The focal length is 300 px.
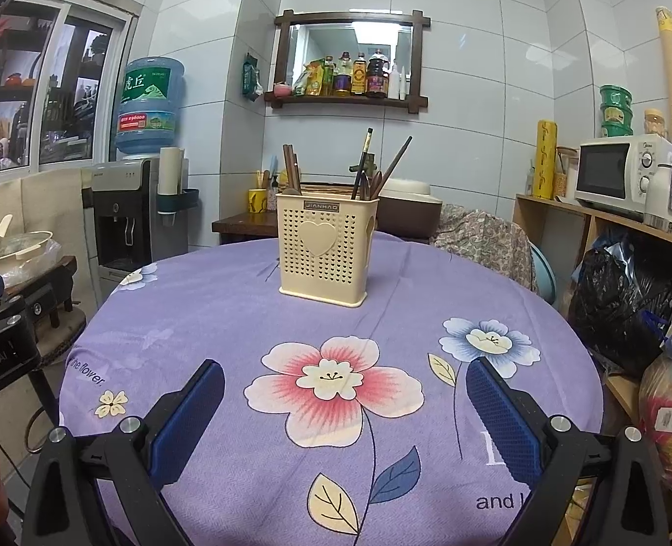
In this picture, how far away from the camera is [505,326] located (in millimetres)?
393

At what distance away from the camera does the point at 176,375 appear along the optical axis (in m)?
0.261

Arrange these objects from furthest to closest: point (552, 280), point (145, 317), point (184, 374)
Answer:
point (552, 280) > point (145, 317) > point (184, 374)

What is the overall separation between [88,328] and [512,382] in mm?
531

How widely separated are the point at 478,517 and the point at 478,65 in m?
1.640

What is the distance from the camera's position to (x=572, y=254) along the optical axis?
3.278 ft

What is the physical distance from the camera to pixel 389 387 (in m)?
0.275

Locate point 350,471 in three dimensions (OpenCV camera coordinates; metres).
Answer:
(0.009, 0.141, 0.182)

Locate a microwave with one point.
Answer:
[623, 176]

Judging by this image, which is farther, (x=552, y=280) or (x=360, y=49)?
(x=360, y=49)

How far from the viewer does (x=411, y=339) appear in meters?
0.362

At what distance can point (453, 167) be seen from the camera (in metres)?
1.297

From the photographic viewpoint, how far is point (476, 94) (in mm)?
1157

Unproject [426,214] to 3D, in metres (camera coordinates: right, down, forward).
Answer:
(0.288, -0.189, 0.925)

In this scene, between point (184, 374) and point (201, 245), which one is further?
point (201, 245)

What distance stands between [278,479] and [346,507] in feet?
0.168

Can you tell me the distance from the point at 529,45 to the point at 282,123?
1.399 meters

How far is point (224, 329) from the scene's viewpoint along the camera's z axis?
1.166ft
